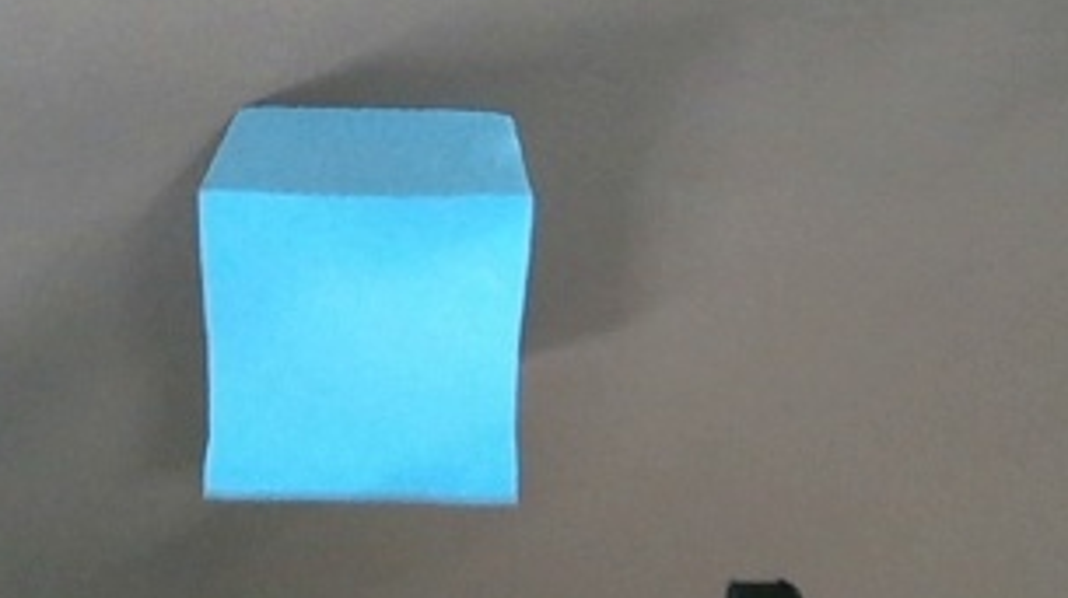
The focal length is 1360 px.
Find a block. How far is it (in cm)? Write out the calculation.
Position in the image: (365, 309)
Edges: (202, 302), (528, 308)
Span in the image = sqrt((528 - 202)**2 + (308 - 302)**2) = 326 px
Physical span ~ 5.1 cm
Distance from the camera = focal length * physical span / span in the image = 1360 * 5.1 / 326 = 21.3 cm
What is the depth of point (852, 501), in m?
0.312
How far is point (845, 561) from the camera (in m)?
0.316
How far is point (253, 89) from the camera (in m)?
0.286
